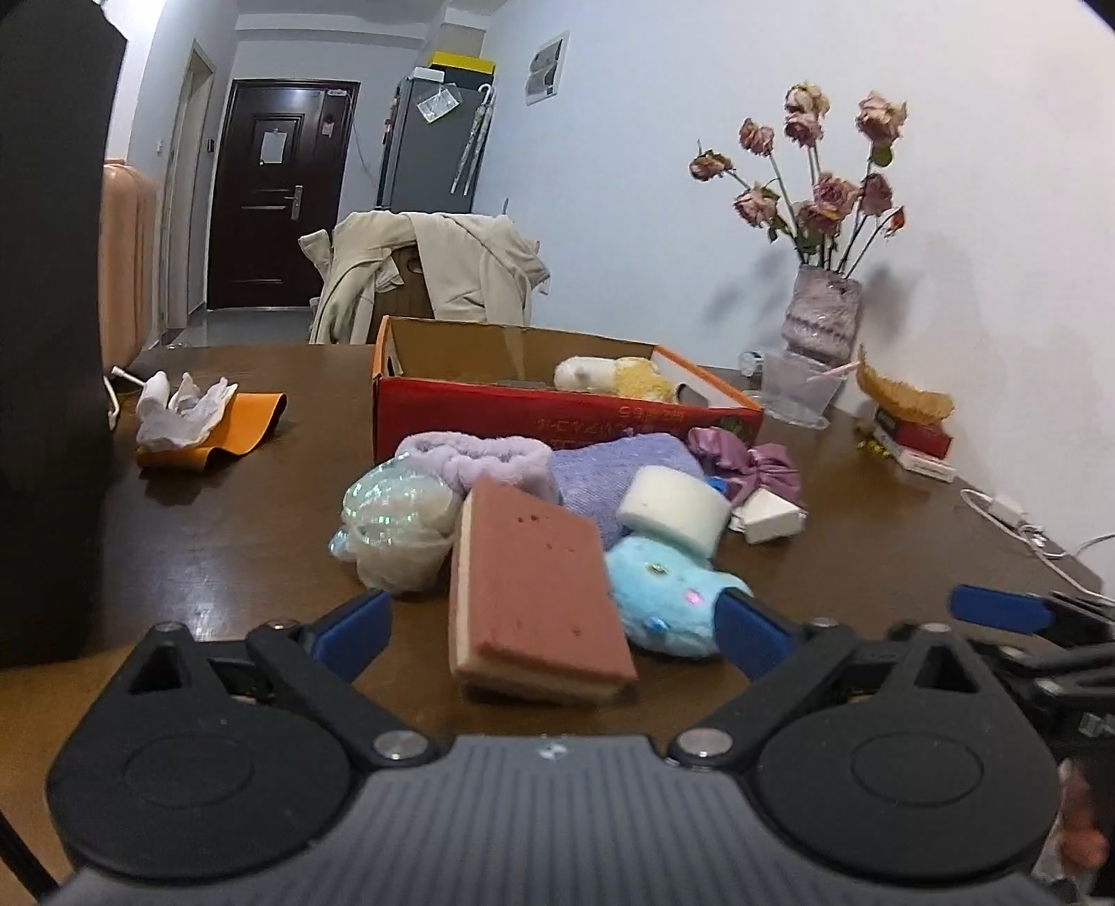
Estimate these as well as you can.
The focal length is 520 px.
I'm trying to figure out which is smaller in real life, the white sponge block @ [672, 509] or the pink-brown sponge. Which is it?
=> The white sponge block.
To land on the red cardboard box @ [557, 411], should the light blue plush toy move up or down on screen?
=> Up.
Using the wrist camera's axes, express the position of the pink-brown sponge @ [536, 592] relative to the red cardboard box @ [557, 411] as left/right, up/down and forward/back distances.
=> Left 0.9 cm, down 9.1 cm, back 17.4 cm.
To get to the light blue plush toy, which way along the depth axis does the red cardboard box @ [557, 411] move, closer to the camera or farther from it?
=> Closer.
Toward the pink-brown sponge @ [536, 592], how far does the white sponge block @ [672, 509] need to go in each camera direction: left/right, up/down, forward/back?
=> Left 6.8 cm, down 2.9 cm, back 5.6 cm.
